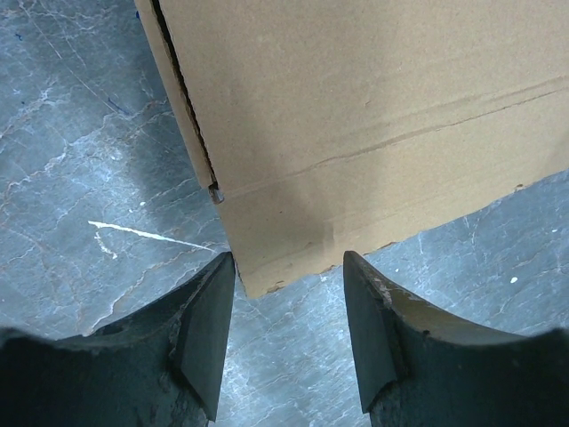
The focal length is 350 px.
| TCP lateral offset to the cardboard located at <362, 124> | right by 2.7 centimetres |
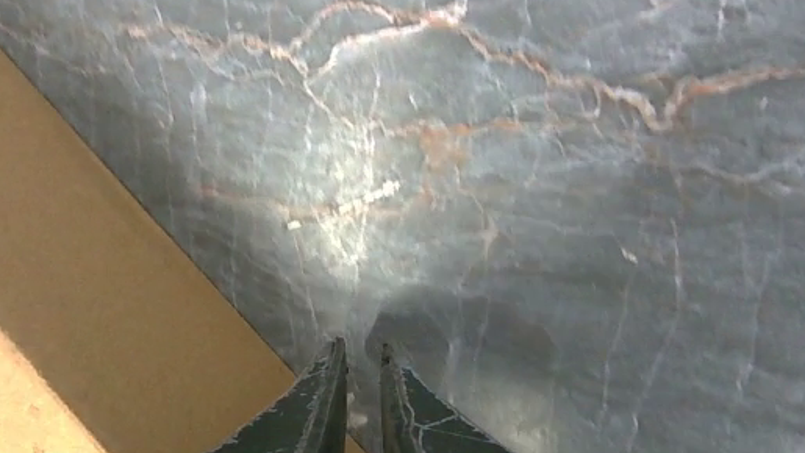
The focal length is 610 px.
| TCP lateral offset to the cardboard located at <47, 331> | left by 6.6 centimetres |
